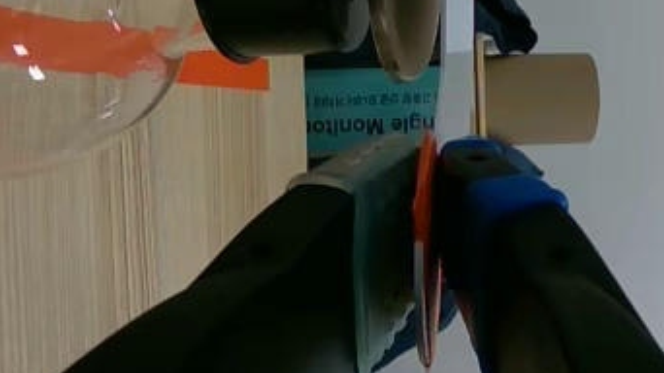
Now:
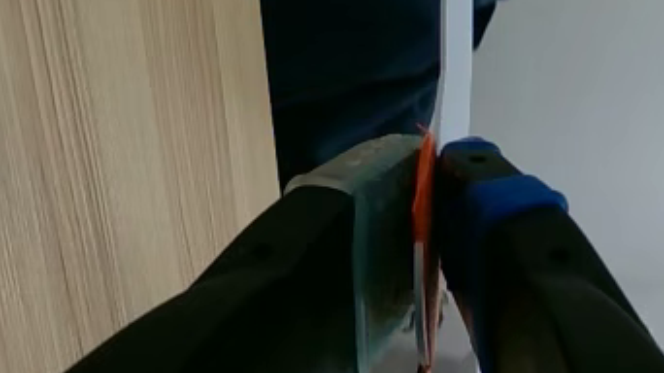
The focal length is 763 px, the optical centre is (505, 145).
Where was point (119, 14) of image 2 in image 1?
[189, 203]
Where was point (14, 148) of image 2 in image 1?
[91, 328]
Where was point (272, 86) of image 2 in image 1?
hidden
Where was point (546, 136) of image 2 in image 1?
hidden
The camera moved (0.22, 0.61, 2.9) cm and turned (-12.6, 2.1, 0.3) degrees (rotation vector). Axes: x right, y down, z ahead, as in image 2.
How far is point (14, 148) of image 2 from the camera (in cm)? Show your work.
Same point in image 1: (91, 328)
Lens distortion: too large to triangulate
Depth by eye ≈ 26.3 cm
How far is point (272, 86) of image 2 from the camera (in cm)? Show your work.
Same point in image 1: hidden, so can't triangulate
Depth by eye ≈ 56.5 cm
